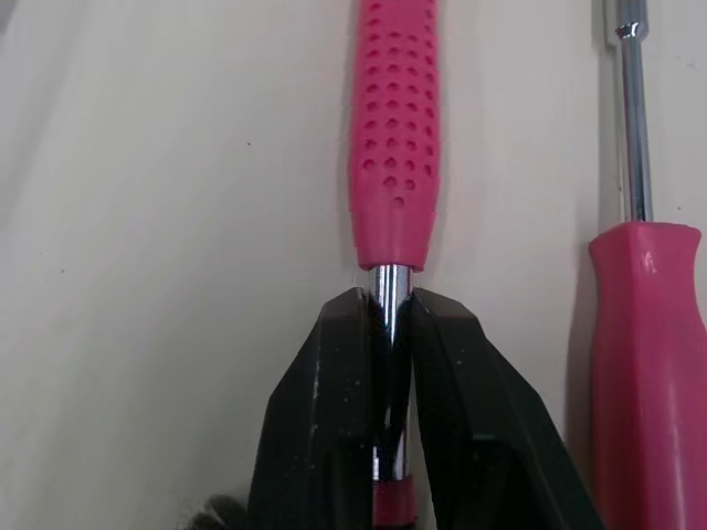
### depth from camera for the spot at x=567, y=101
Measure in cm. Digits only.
10.8

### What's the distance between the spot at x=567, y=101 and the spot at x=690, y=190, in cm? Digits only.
3.6

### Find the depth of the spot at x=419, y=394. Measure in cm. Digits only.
8.5

